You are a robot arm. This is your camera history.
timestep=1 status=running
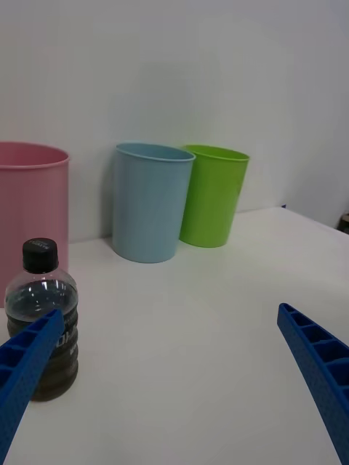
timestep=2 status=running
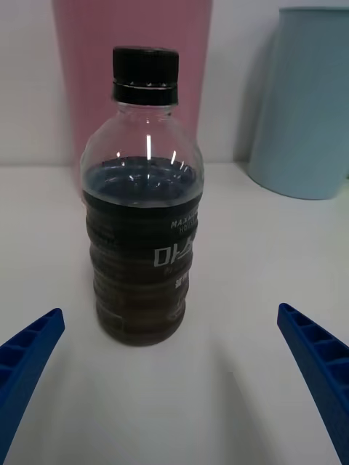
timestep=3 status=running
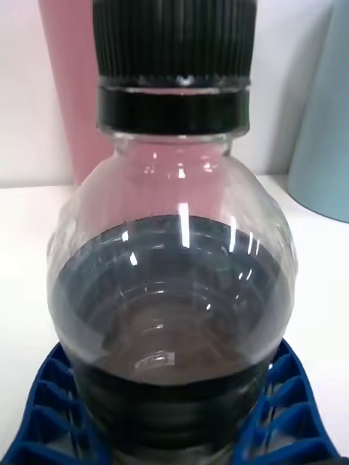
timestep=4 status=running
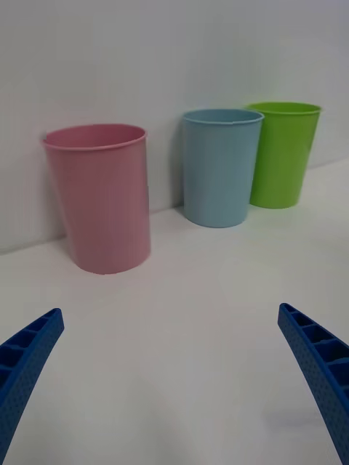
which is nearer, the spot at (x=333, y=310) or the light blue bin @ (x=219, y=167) the spot at (x=333, y=310)
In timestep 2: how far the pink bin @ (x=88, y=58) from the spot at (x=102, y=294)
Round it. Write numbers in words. twenty centimetres
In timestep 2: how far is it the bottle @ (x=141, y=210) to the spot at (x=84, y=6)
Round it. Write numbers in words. twenty centimetres
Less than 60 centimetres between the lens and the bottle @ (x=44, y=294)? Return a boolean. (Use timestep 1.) true
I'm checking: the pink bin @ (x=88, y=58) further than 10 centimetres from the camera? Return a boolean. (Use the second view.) true
